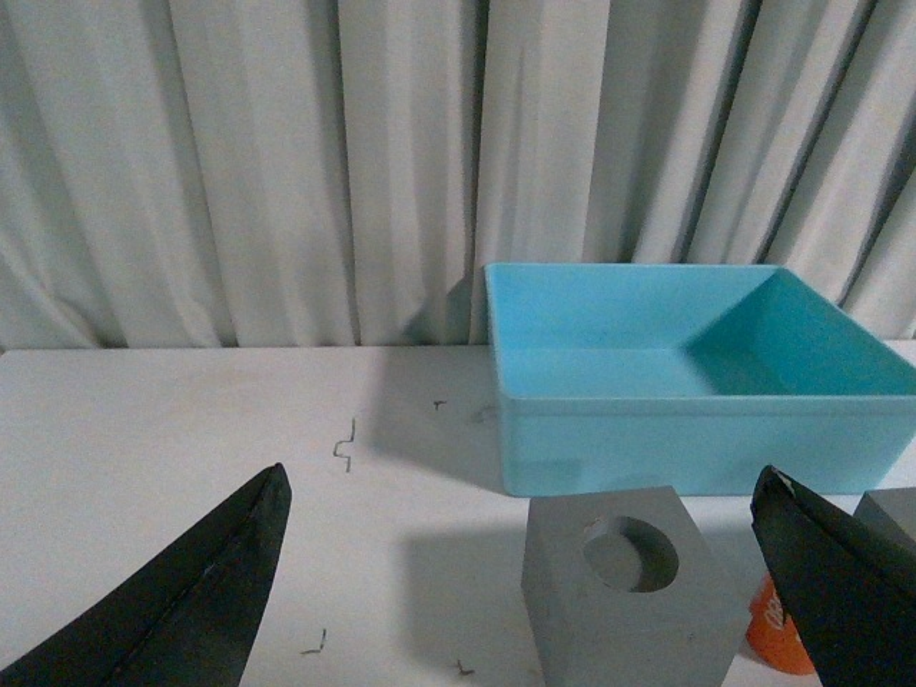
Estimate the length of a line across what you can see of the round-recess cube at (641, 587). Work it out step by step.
Real size ≈ 12.3 cm
Opposite edges: (523, 587), (736, 587)
Size in the image = 736 - 523 = 213 px
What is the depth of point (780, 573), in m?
0.093
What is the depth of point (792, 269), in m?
0.602
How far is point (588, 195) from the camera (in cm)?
55.7
